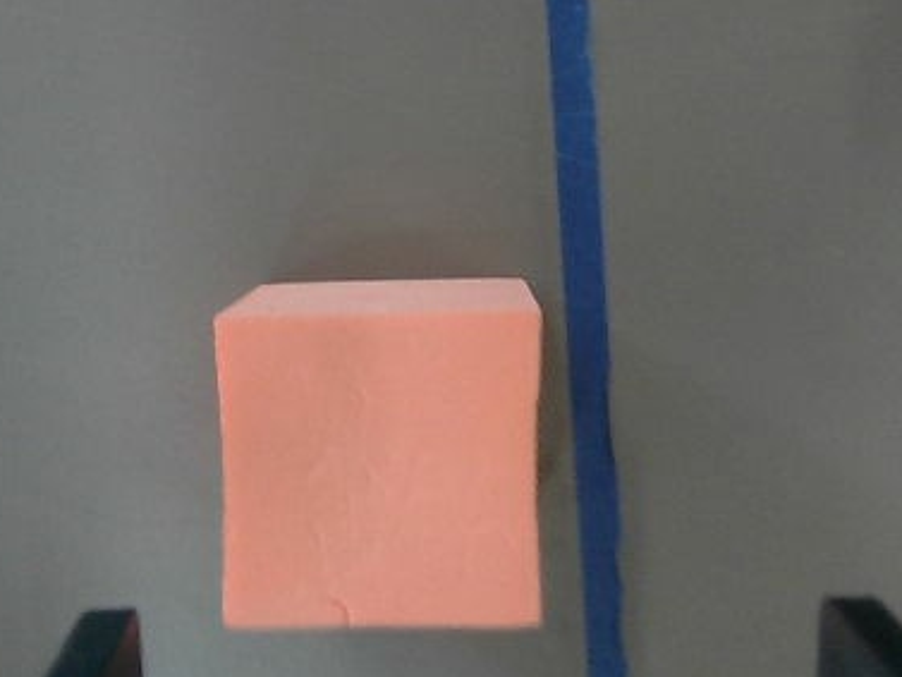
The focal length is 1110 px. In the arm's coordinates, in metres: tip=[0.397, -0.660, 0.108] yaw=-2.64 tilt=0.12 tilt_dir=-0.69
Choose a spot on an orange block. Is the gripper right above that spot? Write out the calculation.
Orange block: at (376, 400)
Spot straight below the gripper: (467, 542)
Gap right in the picture ≈ -0.016 m
Gap up in the picture ≈ 0.026 m
Picture right, in the arm's axes = (cos(yaw), sin(yaw)) = (cos(-2.64), sin(-2.64)) = (-0.877, -0.481)
Picture up, in the arm's axes = (-sin(yaw), cos(yaw)) = (0.481, -0.877)
Move = gap right × picture right + gap up × picture up = -0.016 × (-0.877, -0.481) + 0.026 × (0.481, -0.877) = (0.027, -0.015) m
Target = tip + move = (0.397, -0.660) + (0.027, -0.015) = (0.424, -0.675) m
Distance to move = √(0.027² + (-0.015)²) = 0.031 m
Lined up (within 0.02 m)? 0.031 ≥ 0.02, so no
